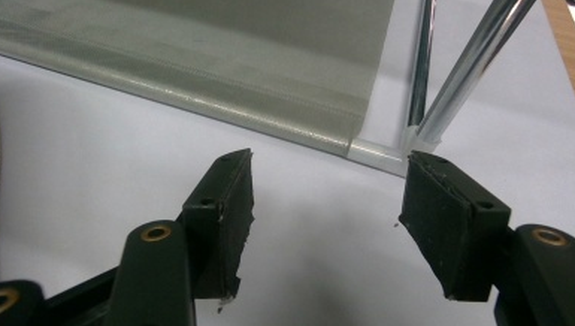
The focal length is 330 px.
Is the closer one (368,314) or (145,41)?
(368,314)

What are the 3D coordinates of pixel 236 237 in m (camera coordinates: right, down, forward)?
(-0.013, 0.019, 0.083)

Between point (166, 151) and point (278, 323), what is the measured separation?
3.71 inches

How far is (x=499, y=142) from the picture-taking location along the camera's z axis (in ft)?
0.581

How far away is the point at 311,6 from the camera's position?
9.56 inches

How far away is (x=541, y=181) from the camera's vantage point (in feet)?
0.535

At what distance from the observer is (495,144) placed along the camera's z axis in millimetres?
176

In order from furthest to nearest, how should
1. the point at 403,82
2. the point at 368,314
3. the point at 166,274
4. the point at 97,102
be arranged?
the point at 403,82
the point at 97,102
the point at 368,314
the point at 166,274

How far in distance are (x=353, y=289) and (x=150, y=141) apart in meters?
0.117

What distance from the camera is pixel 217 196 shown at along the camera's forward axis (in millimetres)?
74

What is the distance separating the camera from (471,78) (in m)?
0.109

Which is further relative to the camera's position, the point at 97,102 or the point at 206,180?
the point at 97,102

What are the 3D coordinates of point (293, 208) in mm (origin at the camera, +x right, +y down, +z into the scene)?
(3, 20, 145)

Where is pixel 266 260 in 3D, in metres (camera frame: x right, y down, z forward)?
(-0.008, 0.039, 0.130)

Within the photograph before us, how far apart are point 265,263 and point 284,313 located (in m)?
0.020

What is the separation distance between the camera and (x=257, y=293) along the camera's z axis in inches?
4.82

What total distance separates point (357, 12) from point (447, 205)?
207 millimetres

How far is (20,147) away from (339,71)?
172 mm

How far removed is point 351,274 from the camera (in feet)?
0.424

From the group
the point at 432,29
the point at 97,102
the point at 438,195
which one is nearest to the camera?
the point at 438,195

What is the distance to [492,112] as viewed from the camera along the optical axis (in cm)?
19.1

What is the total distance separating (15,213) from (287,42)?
16.9cm

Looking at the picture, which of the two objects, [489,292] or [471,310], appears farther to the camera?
[471,310]
